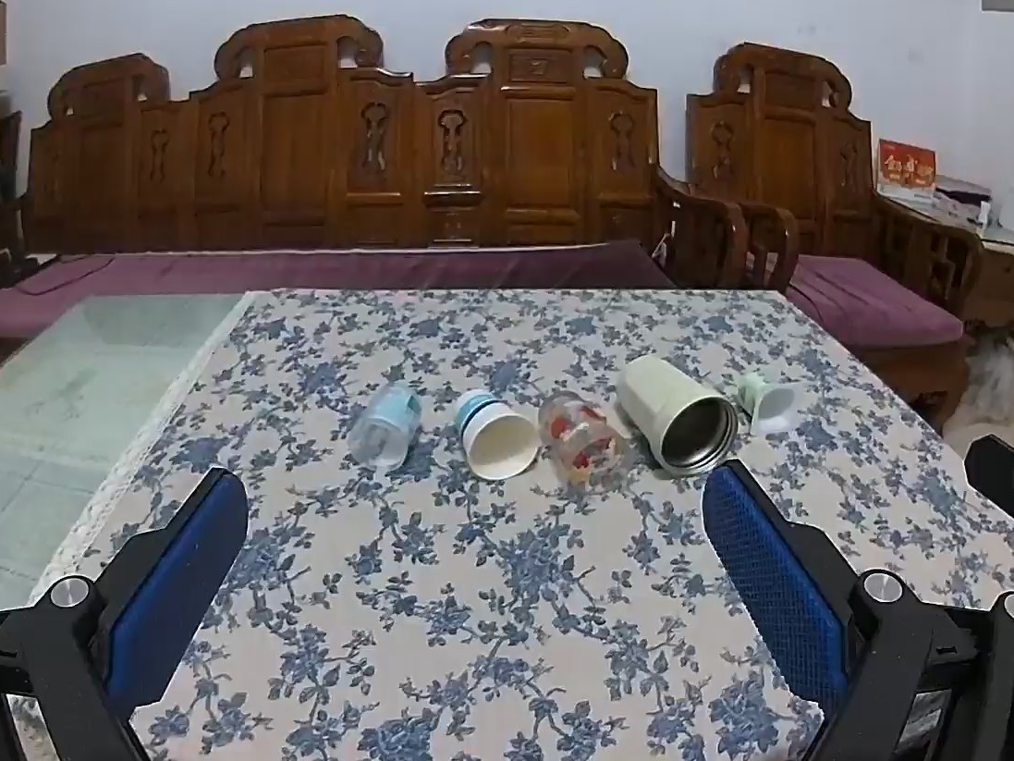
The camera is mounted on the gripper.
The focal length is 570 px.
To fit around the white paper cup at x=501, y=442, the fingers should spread 7.0 centimeters.
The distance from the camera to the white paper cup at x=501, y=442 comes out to 53.2 centimeters.
